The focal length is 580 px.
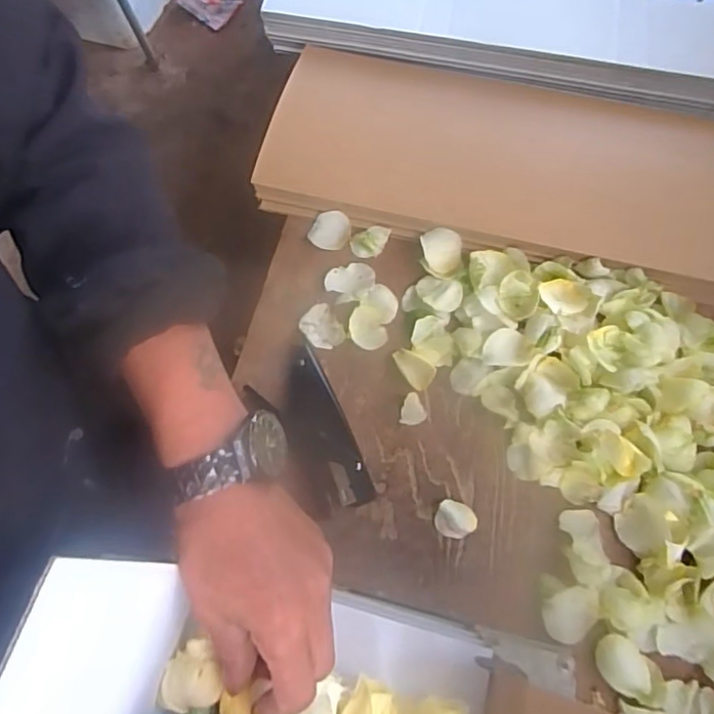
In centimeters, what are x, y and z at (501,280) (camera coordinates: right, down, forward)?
(15.1, -8.5, 59.8)

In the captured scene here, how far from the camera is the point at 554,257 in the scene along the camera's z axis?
1.931ft

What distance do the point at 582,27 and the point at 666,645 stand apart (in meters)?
0.616

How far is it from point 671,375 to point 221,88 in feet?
4.463

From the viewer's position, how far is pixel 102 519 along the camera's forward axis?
1.002 feet

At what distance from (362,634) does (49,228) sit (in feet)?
1.026

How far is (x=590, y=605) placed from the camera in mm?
519

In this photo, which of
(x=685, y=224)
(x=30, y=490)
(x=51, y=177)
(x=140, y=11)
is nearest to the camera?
(x=30, y=490)

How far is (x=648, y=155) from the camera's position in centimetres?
59.8

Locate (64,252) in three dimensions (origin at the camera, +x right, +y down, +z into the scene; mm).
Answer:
(-163, -61, 323)

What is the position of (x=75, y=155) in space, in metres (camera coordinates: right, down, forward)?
(-0.150, -0.110, 0.301)

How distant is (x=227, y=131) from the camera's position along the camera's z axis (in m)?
1.386

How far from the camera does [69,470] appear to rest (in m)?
0.294

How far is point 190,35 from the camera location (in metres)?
1.549

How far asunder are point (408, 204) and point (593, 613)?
1.305 feet

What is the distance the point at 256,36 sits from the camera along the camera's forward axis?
5.029 feet

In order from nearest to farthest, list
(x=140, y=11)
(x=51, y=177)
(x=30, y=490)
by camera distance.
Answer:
1. (x=30, y=490)
2. (x=51, y=177)
3. (x=140, y=11)

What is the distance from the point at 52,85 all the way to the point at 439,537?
18.01 inches

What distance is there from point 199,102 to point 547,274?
1.225 metres

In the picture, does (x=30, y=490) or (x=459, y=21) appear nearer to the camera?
(x=30, y=490)

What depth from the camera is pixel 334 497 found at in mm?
542

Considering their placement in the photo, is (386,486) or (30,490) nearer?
(30,490)
